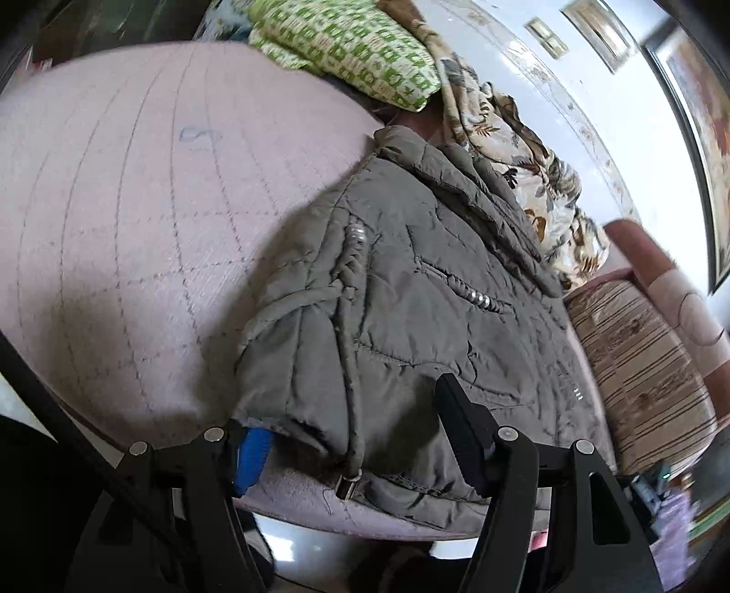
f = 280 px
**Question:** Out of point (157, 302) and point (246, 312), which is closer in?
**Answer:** Point (157, 302).

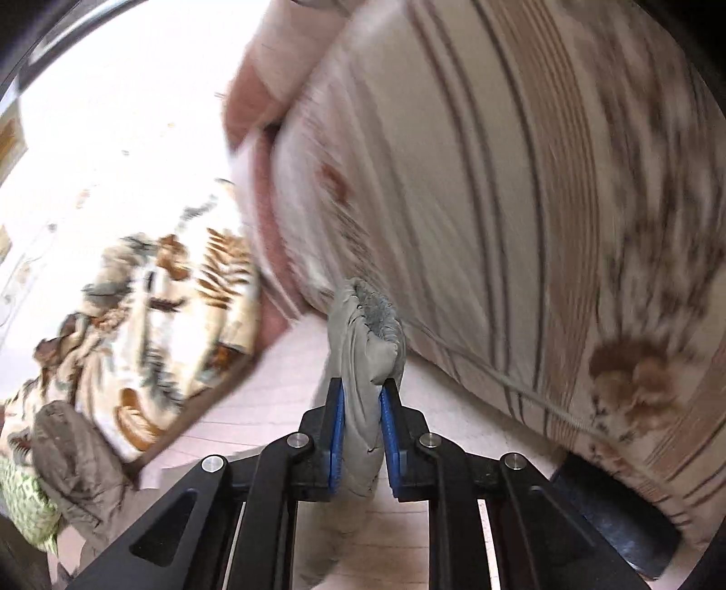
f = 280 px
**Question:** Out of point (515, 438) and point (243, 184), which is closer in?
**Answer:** Point (515, 438).

